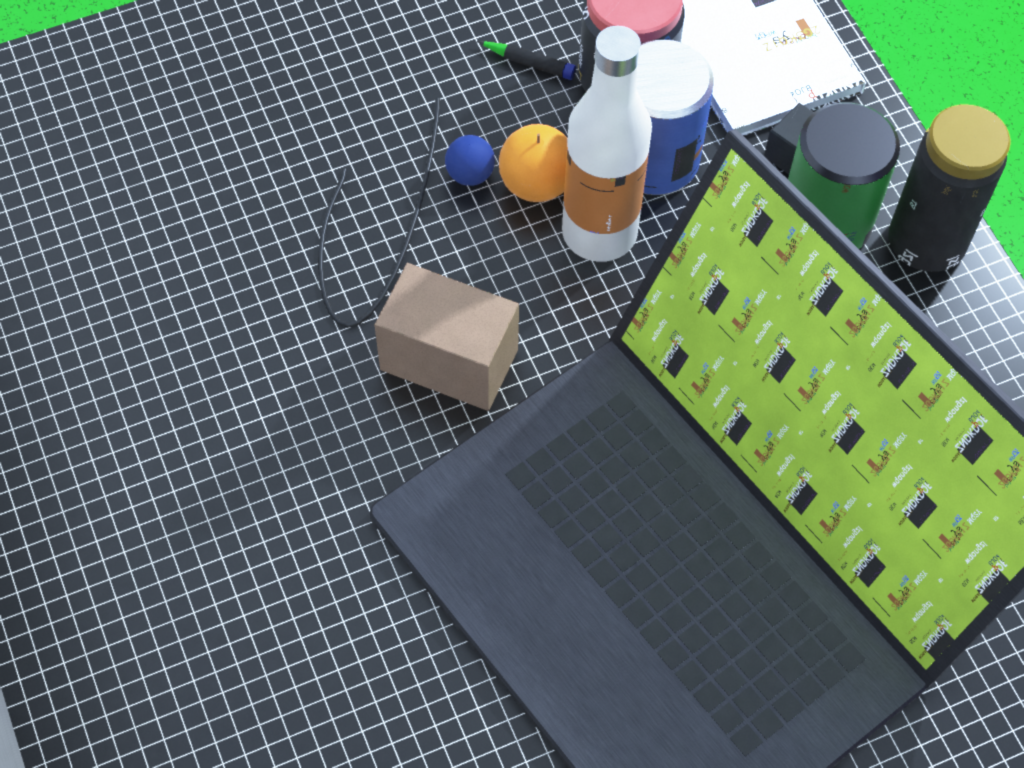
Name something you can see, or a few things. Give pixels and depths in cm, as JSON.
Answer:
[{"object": "can", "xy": [846, 165], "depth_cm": 126.2}, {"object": "ball", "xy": [469, 160], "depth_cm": 135.0}]

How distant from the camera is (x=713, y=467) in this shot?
1.257m

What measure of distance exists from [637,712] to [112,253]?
21.44 inches

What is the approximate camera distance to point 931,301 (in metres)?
1.337

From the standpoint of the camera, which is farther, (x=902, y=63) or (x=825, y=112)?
(x=902, y=63)

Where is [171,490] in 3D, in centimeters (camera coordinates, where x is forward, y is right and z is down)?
(125.8, -24.8, 7.8)

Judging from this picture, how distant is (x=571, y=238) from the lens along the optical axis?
134.2cm

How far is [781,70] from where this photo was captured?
4.660ft

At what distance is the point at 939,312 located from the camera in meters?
1.332

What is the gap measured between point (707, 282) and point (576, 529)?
199 mm

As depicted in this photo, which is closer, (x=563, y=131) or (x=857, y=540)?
(x=857, y=540)

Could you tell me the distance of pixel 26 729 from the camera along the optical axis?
117.5 centimetres

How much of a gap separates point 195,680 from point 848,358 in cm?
49.7

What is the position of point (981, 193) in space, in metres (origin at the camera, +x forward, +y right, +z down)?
(1.250, 0.340, -0.138)

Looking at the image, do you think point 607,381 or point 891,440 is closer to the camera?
point 891,440

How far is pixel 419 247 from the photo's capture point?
1.356 m

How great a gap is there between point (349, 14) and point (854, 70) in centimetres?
42.6

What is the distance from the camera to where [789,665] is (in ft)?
3.893
